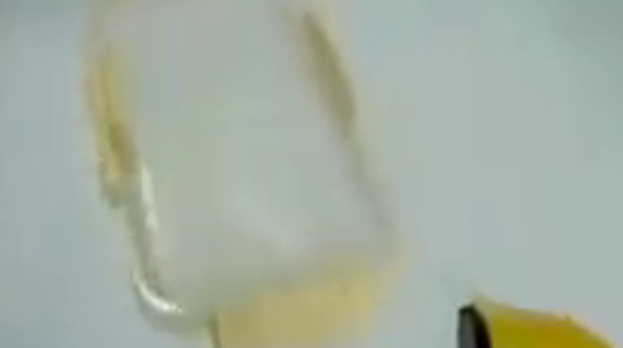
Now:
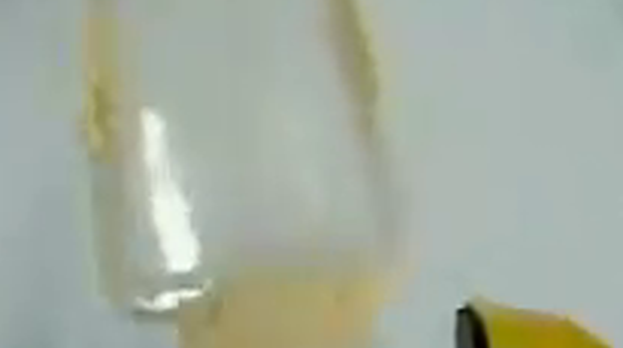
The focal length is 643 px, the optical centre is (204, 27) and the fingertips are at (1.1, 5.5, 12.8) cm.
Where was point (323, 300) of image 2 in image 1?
[330, 294]
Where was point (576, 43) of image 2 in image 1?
[526, 55]
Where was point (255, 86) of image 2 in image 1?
[245, 113]
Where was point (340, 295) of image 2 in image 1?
[345, 288]
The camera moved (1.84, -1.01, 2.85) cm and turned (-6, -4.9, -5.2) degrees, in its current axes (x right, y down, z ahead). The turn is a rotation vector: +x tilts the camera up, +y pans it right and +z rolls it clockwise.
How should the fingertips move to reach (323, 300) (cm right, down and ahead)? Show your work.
Match in image 1: (330, 294)
Lens distortion: significant, but it mostly cancels in the depth
Without the rotation = (330, 294) rotated by (6, 4.9, 5.2) degrees = (361, 235)
Shift in y = 235 − 300 = -65 px
Pixels from centre = 235 − 27 = 208 px
Depth = (focal length × move down − pixels from centre × move ahead) ÷ shift = (643 × (-1.01) − 208 × 2.85) ÷ (-65) = (-649.43 − 592.8) ÷ (-65) = -1242.23 ÷ (-65) = 19.1 cm
Right of the camera ≈ 3.8 cm
Down from the camera ≈ 8.8 cm
Offset = (right, down, depth) − fingertips = (3.8, 8.8, 19.1) − (1.1, 5.5, 12.8) = (2.7, 3.3, 6.3) cm
Would the fingertips close on that exact spot? no
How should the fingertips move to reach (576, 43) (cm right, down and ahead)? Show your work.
Match in image 1: (526, 55)
Lens distortion: too large to triangulate
Depth ≈ 26.6 cm
Right of the camera ≈ 17.5 cm
Down from the camera ≈ 0.8 cm
Offset = (right, down, depth) − fingertips = (17.5, 0.8, 26.6) − (1.1, 5.5, 12.8) = (16.4, -4.7, 13.8) cm
Would the fingertips close on that exact spot? no
